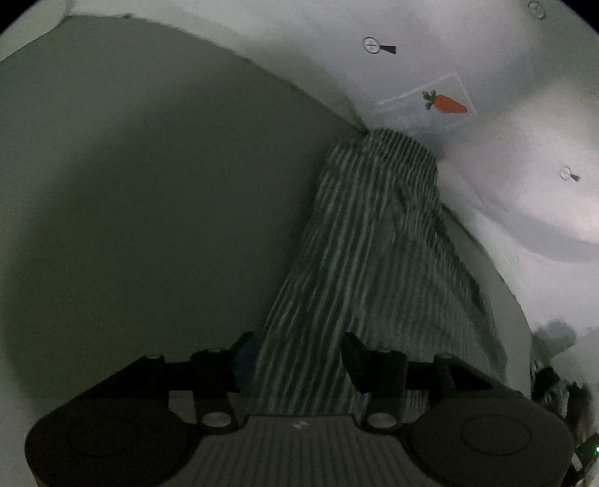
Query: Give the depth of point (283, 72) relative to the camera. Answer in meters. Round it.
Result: 0.37
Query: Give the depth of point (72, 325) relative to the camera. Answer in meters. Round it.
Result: 0.15
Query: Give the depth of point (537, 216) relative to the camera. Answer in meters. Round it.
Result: 0.42
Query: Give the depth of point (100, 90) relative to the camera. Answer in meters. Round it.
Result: 0.21
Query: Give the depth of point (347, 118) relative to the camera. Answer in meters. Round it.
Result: 0.41
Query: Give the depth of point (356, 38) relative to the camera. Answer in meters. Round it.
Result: 0.31
